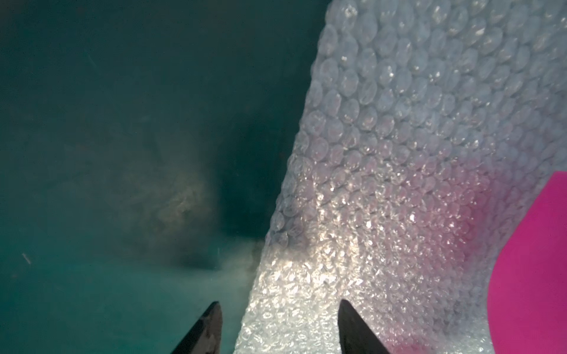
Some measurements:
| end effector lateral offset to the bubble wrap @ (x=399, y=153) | 6 centimeters right |
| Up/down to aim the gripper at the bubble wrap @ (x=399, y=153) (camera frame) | up |
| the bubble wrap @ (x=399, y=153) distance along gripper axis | 3 centimeters |
